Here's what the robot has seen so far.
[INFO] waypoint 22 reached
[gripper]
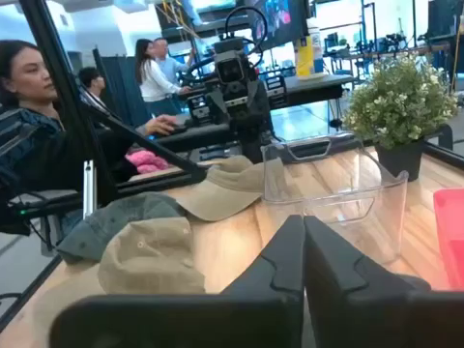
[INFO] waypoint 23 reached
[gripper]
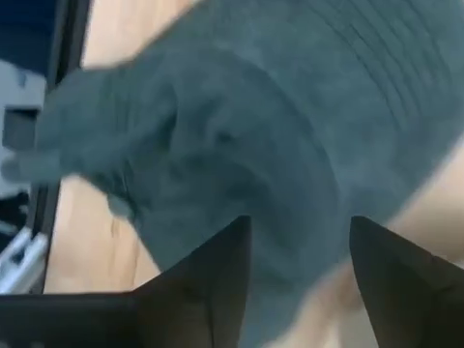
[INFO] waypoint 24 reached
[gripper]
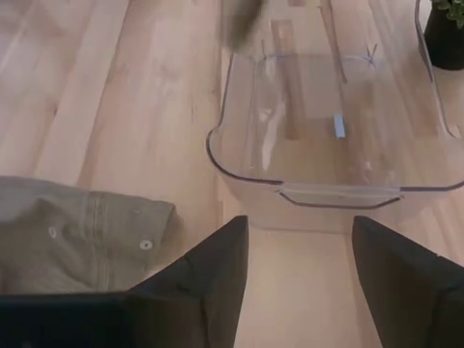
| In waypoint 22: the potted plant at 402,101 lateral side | right |
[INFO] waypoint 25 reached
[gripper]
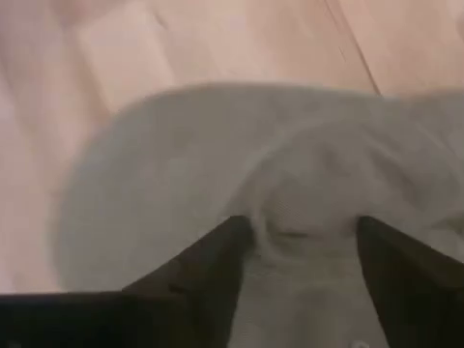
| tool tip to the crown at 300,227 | 1.3 inches |
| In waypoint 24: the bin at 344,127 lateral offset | 2.5 inches right |
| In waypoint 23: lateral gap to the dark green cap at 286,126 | 0.2 inches left |
